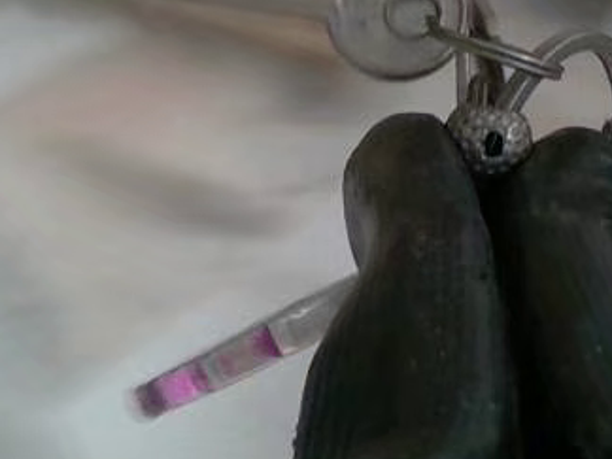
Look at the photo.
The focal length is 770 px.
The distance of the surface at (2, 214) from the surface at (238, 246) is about 24 centimetres.
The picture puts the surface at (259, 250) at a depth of 83 centimetres.
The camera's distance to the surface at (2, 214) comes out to 84 centimetres.
